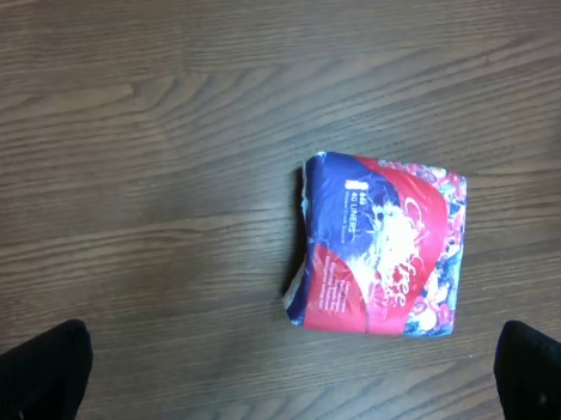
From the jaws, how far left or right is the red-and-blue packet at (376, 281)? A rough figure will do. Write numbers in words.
Right by six centimetres.
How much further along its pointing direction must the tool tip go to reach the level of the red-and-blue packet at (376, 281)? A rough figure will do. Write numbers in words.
Sixteen centimetres.
